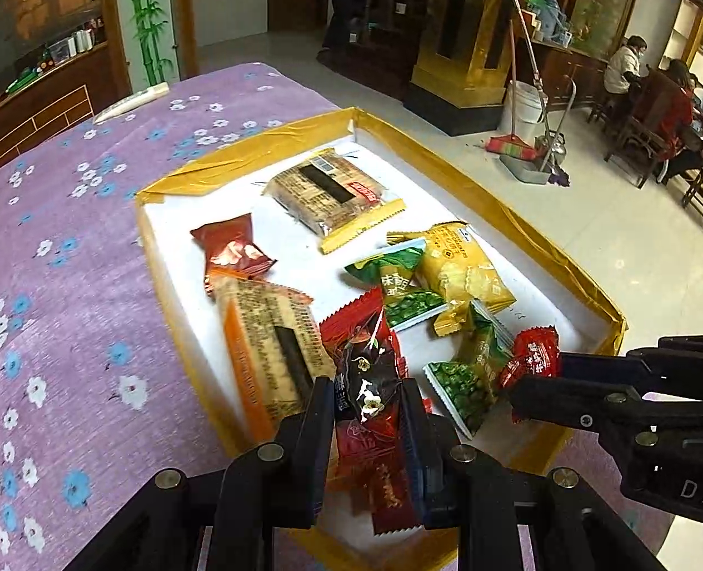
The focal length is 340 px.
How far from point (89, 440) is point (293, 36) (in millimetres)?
4632

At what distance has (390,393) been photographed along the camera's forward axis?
4.30 inches

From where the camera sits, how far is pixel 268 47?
3.065 meters

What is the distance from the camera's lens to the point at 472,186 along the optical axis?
0.820 ft

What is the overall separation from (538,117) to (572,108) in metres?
1.715

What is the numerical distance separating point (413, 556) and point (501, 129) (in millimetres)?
2451

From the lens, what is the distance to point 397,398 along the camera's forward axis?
10.9 cm

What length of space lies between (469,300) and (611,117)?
3.850 meters

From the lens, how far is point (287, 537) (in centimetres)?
14.1

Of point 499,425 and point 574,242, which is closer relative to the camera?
point 499,425

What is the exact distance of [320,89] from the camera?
2.271 metres

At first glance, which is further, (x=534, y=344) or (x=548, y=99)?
(x=548, y=99)

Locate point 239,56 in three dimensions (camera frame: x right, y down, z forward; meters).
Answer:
(-1.190, -2.414, 2.865)

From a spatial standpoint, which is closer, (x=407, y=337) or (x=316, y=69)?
(x=407, y=337)

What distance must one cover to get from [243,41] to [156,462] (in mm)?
4609

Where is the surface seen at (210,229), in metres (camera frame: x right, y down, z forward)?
(-0.101, -0.041, 0.230)

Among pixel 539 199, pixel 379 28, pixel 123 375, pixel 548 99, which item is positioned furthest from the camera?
pixel 379 28

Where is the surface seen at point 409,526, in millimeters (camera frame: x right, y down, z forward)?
(26, 110, 126)

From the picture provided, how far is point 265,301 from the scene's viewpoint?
0.182 m

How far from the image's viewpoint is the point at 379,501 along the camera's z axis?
0.136 meters

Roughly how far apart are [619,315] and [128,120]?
24.85 inches

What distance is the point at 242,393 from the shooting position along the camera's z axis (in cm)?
14.9

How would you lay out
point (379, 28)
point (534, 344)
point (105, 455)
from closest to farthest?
point (534, 344) < point (105, 455) < point (379, 28)
